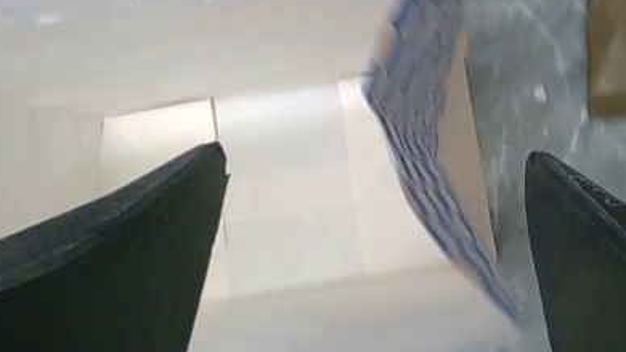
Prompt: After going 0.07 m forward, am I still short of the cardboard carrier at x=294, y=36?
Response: yes

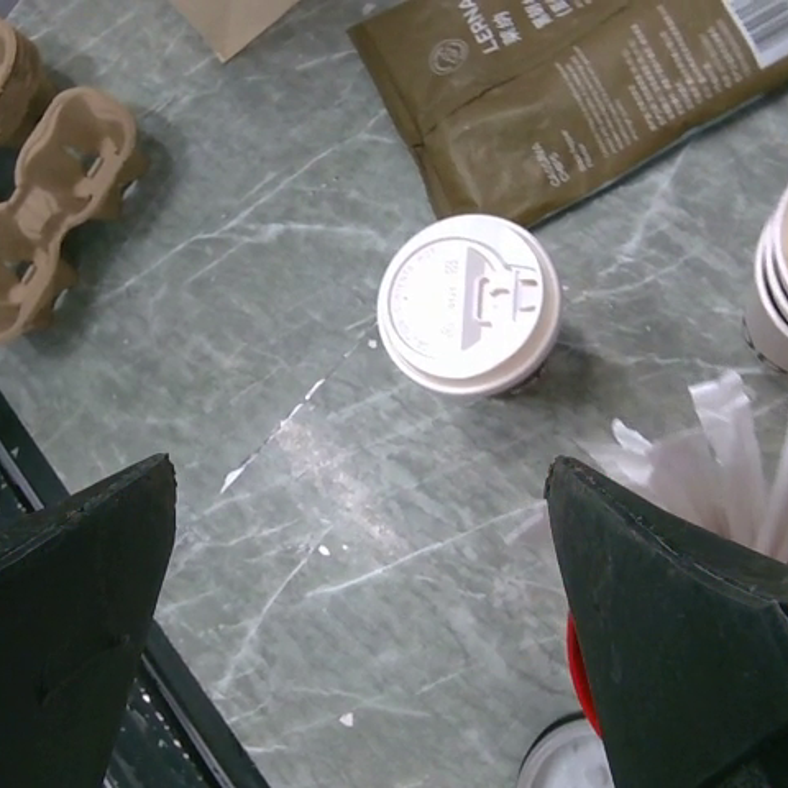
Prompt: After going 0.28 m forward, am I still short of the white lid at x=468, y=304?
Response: no

